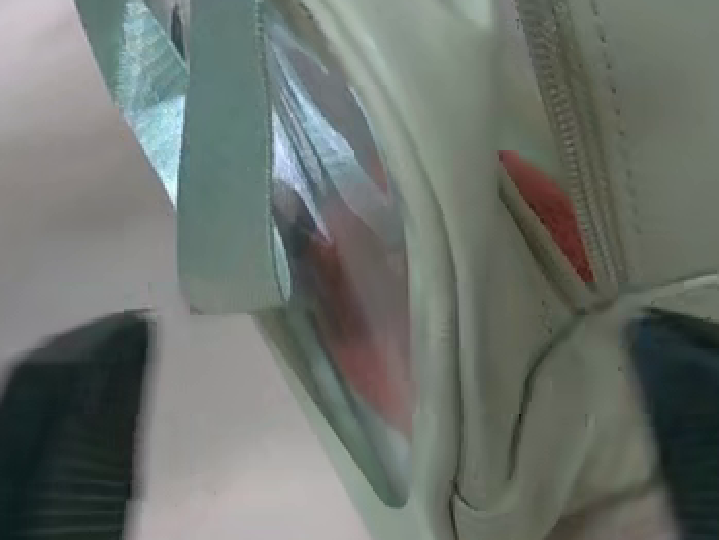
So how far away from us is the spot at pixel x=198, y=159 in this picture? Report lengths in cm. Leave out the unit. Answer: 15.3
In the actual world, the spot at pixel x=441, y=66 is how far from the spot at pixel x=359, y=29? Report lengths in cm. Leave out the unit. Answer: 1.0
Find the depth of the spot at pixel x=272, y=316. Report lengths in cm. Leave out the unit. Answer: 18.8
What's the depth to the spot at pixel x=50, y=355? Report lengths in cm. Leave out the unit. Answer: 8.2
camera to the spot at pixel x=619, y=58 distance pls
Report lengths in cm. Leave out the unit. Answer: 10.0
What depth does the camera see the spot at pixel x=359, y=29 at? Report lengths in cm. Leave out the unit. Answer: 8.9
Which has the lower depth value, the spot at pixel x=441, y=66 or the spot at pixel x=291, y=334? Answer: spot at pixel x=441, y=66
